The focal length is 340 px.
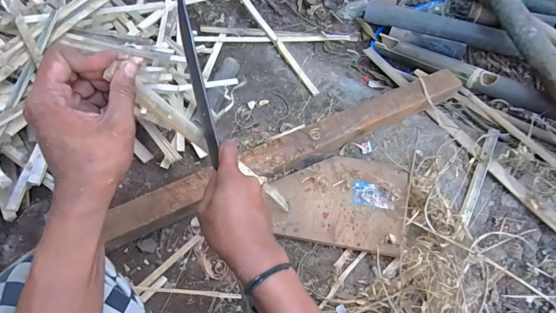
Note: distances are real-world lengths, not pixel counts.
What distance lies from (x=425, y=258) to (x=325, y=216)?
206mm

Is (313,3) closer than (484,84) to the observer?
No

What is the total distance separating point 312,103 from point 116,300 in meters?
0.681

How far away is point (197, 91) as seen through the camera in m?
0.415

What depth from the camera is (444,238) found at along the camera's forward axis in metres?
0.677

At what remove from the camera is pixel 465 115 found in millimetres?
910

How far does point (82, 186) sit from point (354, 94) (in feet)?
2.532

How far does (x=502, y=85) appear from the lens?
891 millimetres

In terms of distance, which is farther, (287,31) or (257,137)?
(287,31)

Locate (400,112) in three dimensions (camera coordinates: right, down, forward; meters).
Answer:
(0.298, -0.108, 0.821)

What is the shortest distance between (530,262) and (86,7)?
3.663 ft

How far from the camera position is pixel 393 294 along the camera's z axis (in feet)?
2.112

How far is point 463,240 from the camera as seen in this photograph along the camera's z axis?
695 millimetres

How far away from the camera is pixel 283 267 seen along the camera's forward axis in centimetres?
32.4

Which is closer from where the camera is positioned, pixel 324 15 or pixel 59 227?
pixel 59 227

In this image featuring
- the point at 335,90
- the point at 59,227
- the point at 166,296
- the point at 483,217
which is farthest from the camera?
the point at 335,90

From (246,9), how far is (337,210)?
30.20 inches

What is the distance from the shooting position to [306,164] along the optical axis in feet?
2.614

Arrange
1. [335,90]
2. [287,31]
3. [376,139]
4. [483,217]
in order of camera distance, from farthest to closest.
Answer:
1. [287,31]
2. [335,90]
3. [376,139]
4. [483,217]

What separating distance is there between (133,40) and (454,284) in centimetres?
83.8

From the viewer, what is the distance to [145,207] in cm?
70.1

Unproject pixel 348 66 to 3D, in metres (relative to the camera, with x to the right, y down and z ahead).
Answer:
(0.209, -0.267, 1.004)

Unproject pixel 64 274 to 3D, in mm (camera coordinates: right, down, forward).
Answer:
(-171, 94, 269)
